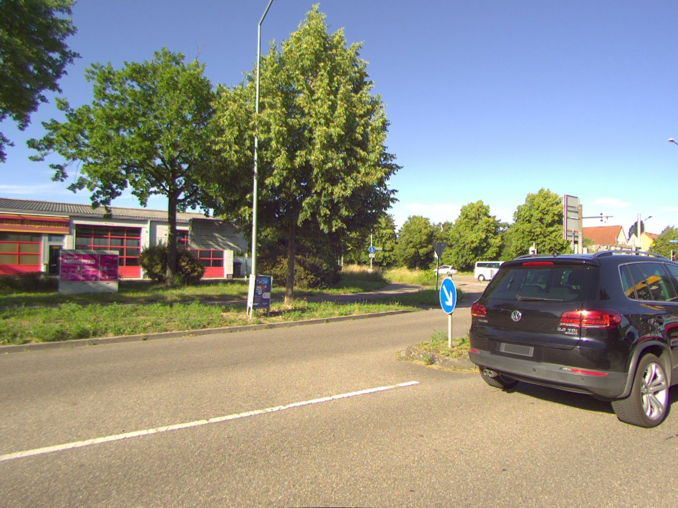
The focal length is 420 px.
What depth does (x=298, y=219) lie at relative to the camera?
1315 centimetres

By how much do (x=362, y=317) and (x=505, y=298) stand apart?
27.1ft

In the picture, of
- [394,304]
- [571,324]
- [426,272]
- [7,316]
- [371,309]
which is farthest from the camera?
[426,272]

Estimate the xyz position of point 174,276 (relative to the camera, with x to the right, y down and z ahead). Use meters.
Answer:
(-7.58, 0.98, 19.11)

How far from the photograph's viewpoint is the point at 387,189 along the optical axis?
1407 centimetres

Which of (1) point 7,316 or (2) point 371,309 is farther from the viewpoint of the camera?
(2) point 371,309

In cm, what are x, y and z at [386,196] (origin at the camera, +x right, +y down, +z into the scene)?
(151, -177, 1346)

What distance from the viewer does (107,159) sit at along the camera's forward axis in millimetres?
16249

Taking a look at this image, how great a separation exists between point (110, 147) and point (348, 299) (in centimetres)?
1112

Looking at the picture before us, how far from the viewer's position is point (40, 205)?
2609cm

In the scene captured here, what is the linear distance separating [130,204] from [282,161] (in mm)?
28758

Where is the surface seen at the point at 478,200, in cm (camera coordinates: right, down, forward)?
(2330, -850, 7016)

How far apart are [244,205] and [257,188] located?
70 centimetres

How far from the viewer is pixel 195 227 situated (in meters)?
22.0

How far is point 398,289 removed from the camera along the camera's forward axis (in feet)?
79.2

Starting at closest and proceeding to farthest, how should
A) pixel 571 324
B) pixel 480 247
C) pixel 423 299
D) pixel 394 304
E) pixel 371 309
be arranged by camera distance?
pixel 571 324 → pixel 371 309 → pixel 394 304 → pixel 423 299 → pixel 480 247

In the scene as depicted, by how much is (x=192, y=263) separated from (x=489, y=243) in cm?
5762

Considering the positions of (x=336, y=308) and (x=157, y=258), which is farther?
(x=157, y=258)

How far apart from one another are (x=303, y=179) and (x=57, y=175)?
10.3 metres

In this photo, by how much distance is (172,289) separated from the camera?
1748 centimetres

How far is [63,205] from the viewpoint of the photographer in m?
28.8

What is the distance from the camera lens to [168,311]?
11040 mm
